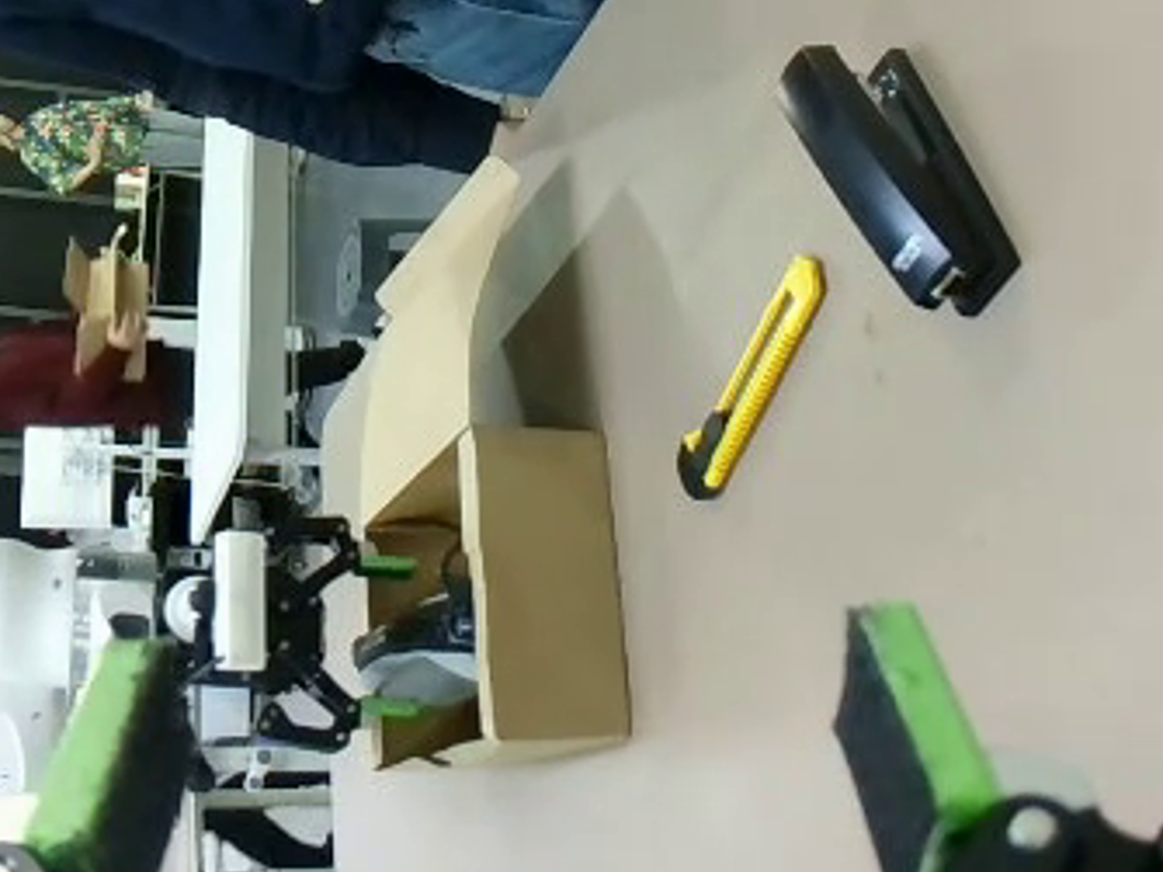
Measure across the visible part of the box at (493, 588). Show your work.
Physical size ≈ 18.8 cm
Opposite edges: (484, 428), (504, 760)
Size in the image = √((504 − 484)² + (760 − 428)²) = 333 px
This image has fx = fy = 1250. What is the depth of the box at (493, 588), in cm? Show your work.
Depth = focal length × physical size / size in the image = 1250 × 18.8 / 333 = 70.6 cm
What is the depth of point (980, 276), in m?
0.422
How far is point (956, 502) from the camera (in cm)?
43.9
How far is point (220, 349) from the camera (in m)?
2.248
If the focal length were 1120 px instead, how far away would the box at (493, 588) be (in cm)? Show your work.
Depth = focal length × physical size / size in the image = 1120 × 18.8 / 333 = 63.2 cm
